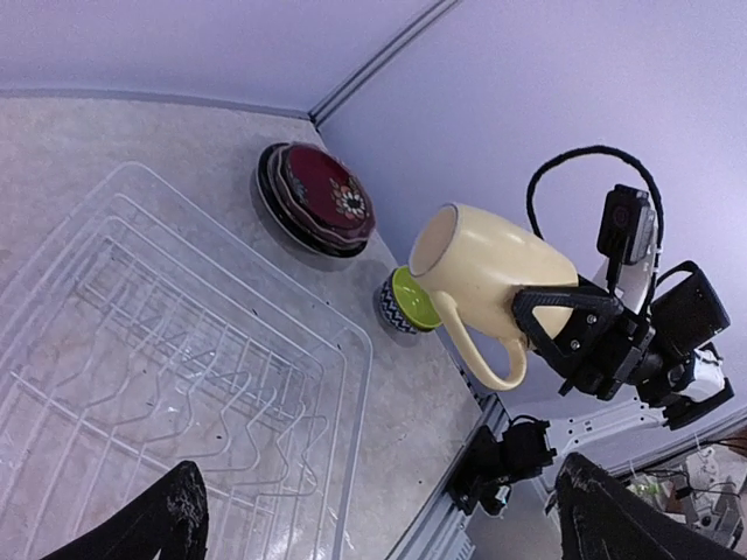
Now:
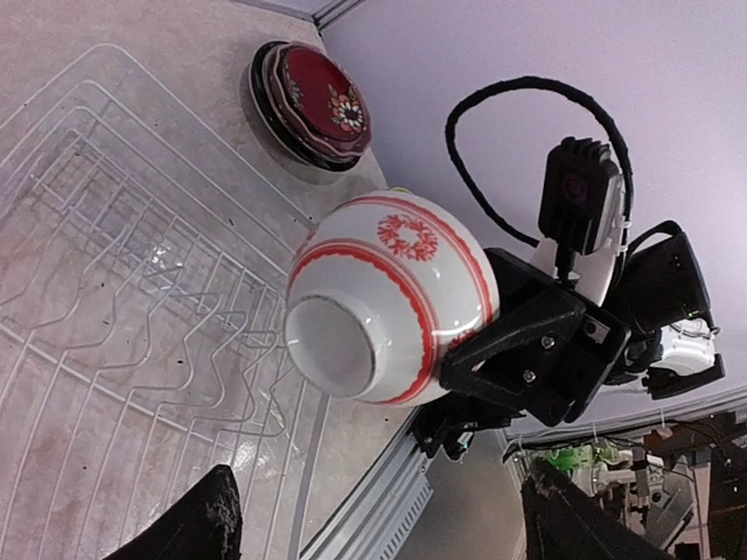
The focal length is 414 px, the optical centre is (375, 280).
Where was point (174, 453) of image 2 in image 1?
[218, 518]
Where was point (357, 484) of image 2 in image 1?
[396, 543]
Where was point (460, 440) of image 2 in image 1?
[497, 496]
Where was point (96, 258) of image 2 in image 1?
[136, 348]
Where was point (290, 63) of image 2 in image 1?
[292, 163]
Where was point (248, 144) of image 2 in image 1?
[263, 240]
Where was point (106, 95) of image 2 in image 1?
[134, 205]
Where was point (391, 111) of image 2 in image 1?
[392, 194]
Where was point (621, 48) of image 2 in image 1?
[591, 95]
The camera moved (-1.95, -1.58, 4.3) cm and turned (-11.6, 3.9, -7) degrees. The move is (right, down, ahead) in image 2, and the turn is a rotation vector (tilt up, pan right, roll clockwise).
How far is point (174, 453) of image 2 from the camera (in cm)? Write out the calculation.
Match in image 1: (218, 518)
Lens distortion: too large to triangulate
Depth ≈ 30.5 cm
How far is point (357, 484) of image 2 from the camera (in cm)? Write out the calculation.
Match in image 1: (396, 543)
Lens distortion: too large to triangulate
Depth ≈ 47.1 cm
